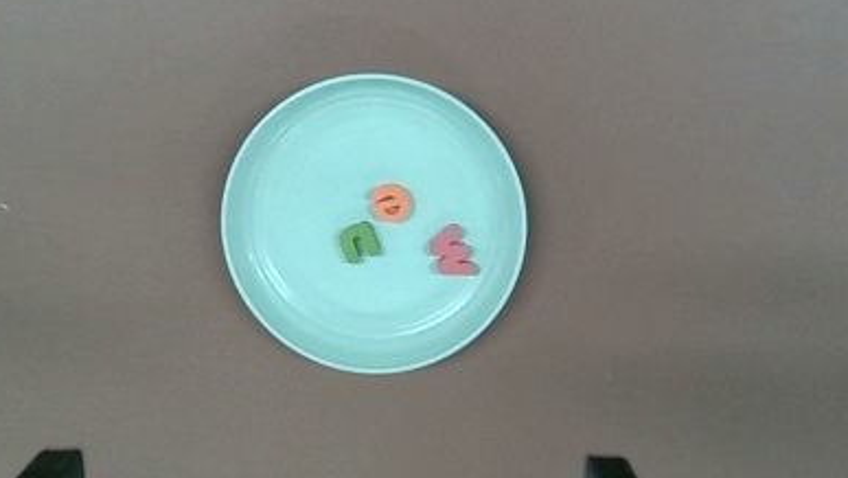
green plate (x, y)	(x=294, y=165)
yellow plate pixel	Not visible.
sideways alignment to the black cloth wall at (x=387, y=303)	Black cloth wall not visible.
